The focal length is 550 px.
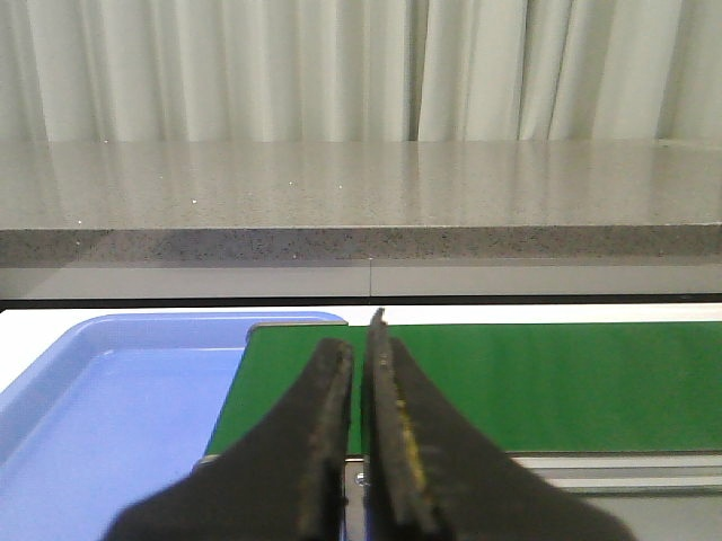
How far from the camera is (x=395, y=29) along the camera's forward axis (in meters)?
1.067

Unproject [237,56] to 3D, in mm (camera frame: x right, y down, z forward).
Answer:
(-243, -369, 1086)

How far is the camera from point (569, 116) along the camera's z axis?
1133 mm

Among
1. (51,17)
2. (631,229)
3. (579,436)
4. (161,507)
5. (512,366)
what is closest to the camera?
(161,507)

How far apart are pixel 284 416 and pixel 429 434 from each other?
0.022 m

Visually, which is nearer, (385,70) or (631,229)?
(631,229)

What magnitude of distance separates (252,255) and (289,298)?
67 millimetres

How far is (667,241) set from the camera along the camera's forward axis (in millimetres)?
604

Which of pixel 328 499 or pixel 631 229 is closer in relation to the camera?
pixel 328 499

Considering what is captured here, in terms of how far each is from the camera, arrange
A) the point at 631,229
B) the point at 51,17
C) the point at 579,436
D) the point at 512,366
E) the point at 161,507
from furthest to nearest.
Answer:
the point at 51,17 > the point at 631,229 > the point at 512,366 > the point at 579,436 > the point at 161,507

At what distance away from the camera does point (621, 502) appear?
311 mm

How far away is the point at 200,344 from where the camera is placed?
540 mm

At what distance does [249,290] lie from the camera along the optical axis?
0.633 meters

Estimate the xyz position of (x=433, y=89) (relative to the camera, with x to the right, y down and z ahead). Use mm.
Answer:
(145, -315, 1118)

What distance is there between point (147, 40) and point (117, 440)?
2.878ft

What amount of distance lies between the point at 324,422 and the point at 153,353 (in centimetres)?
49.9

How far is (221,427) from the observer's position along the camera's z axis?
13.05 inches

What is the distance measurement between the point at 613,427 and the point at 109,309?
21.28 inches

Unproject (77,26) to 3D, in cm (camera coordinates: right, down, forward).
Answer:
(-53.8, -41.4, 105.4)

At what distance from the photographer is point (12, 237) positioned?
0.605 m

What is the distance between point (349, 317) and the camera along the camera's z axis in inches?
23.61

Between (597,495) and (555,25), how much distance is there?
971mm

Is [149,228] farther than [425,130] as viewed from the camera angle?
No
